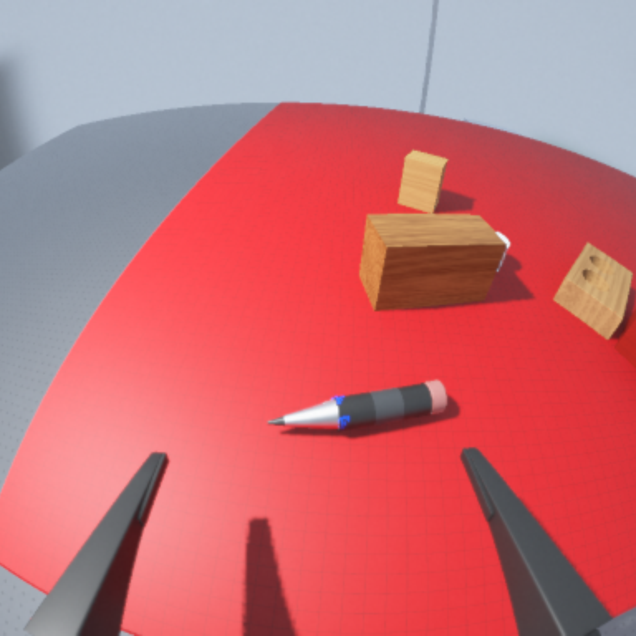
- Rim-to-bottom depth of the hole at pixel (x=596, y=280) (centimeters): 1.1
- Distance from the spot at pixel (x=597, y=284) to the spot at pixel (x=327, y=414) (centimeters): 28.0
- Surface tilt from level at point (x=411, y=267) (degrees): 90
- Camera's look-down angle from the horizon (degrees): 45
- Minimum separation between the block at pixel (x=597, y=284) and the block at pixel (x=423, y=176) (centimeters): 15.4
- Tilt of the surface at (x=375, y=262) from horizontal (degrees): 89
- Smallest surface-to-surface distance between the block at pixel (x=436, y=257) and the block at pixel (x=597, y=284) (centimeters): 7.6
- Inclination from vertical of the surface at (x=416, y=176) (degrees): 0
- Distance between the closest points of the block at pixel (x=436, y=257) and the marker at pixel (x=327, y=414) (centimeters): 6.8
